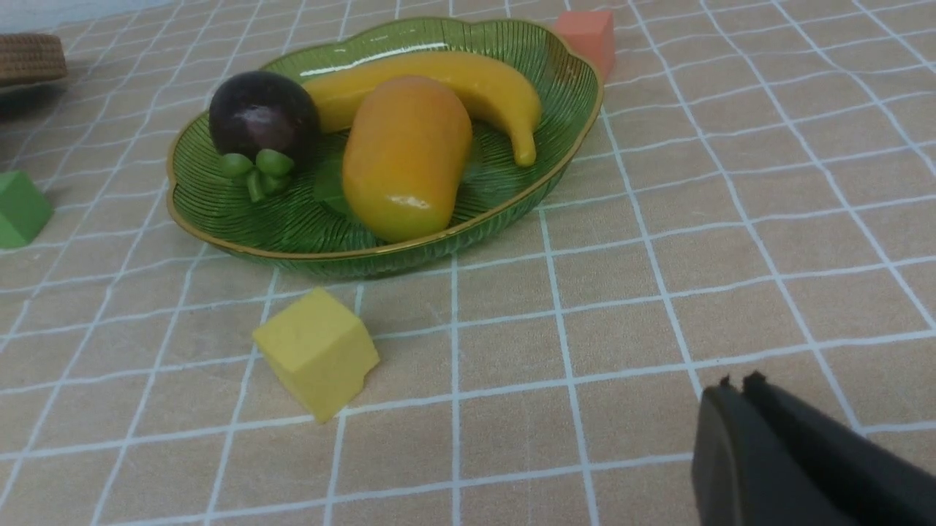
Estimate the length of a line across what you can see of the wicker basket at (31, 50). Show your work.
True size ≈ 3.9 cm
Opposite edges: (33, 33), (33, 82)
Size in the image = 82 − 33 = 49 px
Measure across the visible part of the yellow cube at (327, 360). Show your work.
True size ≈ 4.7 cm
Opposite edges: (289, 306), (353, 397)
Size in the image = √((353 − 289)² + (397 − 306)²) = 111 px
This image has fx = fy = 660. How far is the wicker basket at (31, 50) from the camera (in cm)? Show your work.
Distance from the camera = focal length × true size ÷ size in the image = 660 × 3.9 ÷ 49 = 52.5 cm
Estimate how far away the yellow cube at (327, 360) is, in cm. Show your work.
Distance from the camera = focal length × true size ÷ size in the image = 660 × 4.7 ÷ 111 = 27.9 cm
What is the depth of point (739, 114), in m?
0.388
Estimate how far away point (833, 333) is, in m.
0.267
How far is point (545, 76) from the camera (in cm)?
41.2
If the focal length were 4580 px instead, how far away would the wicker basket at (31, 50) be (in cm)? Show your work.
Distance from the camera = focal length × true size ÷ size in the image = 4580 × 3.9 ÷ 49 = 364.5 cm
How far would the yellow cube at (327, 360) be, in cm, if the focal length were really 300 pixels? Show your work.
Distance from the camera = focal length × true size ÷ size in the image = 300 × 4.7 ÷ 111 = 12.7 cm
